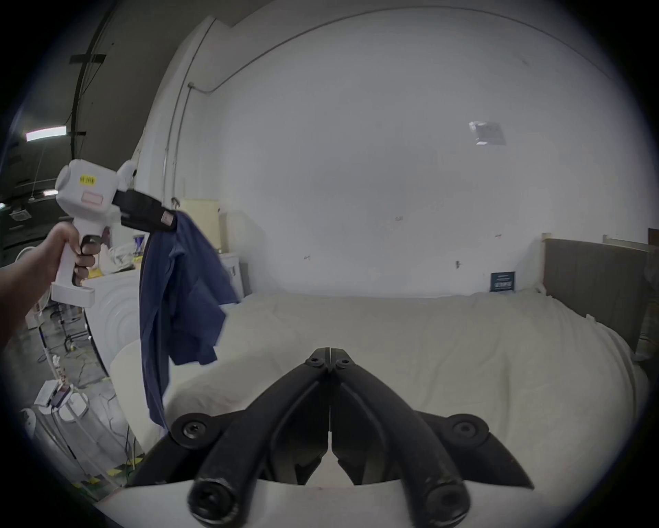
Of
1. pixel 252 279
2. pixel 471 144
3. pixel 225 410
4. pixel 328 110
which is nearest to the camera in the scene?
pixel 225 410

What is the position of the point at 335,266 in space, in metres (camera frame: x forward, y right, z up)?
(1.296, 0.044, -0.017)

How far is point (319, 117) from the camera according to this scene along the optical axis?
3.868ft

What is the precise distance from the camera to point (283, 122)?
51.40 inches

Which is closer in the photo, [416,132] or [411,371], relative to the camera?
[411,371]

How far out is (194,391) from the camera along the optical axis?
379mm

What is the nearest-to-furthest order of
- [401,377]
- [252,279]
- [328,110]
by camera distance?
[401,377]
[328,110]
[252,279]

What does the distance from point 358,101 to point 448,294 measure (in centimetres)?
139.8

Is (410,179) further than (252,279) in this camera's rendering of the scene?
No

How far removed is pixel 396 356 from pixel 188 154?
8.947 feet

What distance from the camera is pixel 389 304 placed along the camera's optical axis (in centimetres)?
98.8

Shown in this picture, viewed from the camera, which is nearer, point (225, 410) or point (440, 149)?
point (225, 410)

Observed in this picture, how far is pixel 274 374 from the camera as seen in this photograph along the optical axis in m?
0.487

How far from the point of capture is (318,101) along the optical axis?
115.8 cm

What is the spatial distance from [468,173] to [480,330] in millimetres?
868

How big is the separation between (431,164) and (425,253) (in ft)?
1.739

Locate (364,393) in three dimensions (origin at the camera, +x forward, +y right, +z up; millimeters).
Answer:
(66, 14, -51)

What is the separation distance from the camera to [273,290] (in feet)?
5.118

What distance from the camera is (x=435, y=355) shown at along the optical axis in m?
0.481

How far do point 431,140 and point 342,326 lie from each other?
115.2 cm

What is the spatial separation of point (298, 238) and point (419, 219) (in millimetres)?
823

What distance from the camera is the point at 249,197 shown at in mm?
1542

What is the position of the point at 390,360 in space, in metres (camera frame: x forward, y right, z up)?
(0.507, 0.177, -0.279)
